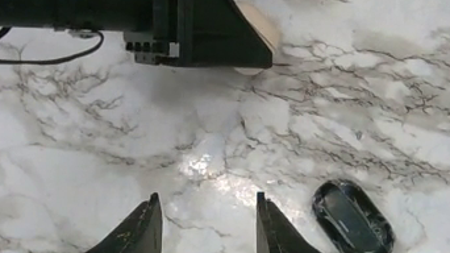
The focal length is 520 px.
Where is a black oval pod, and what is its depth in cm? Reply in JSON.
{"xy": [353, 220], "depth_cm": 35.6}
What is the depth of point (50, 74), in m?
0.469
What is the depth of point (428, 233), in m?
0.368
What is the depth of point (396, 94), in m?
0.402
